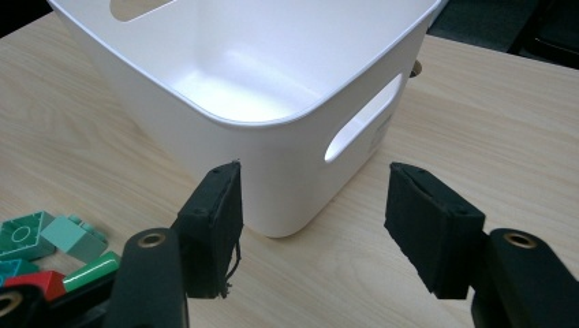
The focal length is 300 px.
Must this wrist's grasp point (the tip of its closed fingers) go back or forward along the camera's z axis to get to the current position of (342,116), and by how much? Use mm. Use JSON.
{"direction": "forward", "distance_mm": 49}

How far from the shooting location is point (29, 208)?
0.271m

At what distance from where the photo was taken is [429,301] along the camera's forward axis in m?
0.214

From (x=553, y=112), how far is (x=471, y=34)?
1439 mm

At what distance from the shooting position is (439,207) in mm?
72

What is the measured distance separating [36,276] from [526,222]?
1.245ft

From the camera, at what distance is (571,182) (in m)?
0.269

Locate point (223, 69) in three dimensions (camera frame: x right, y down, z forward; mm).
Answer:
(-77, -114, 352)

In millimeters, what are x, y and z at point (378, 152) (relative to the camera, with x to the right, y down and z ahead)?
(90, -12, 295)

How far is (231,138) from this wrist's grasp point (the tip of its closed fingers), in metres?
0.043

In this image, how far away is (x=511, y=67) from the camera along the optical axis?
14.35 inches

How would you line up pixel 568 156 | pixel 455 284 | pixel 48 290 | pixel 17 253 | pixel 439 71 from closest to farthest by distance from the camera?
pixel 455 284 → pixel 48 290 → pixel 17 253 → pixel 568 156 → pixel 439 71

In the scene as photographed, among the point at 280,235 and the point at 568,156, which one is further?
the point at 568,156

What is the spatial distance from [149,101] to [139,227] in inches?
4.85

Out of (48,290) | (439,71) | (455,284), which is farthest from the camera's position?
(439,71)

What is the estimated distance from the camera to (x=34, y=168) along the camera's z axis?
298 millimetres

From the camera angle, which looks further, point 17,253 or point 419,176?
point 17,253

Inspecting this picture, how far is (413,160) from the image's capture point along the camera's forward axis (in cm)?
28.8

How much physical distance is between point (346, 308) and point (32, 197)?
0.987ft

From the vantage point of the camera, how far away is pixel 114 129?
0.325 metres

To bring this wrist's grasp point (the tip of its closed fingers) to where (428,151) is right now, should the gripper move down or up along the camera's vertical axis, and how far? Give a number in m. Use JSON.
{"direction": "up", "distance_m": 0.022}

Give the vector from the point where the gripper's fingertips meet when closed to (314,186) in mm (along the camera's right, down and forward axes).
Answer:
(8, 6, 80)

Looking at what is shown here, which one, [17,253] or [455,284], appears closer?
[455,284]

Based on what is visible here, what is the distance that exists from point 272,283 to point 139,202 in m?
0.143

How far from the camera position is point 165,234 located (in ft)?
0.221

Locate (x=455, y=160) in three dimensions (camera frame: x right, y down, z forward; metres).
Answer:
(0.163, -0.004, 0.287)

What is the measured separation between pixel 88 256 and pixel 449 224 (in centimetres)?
26.2
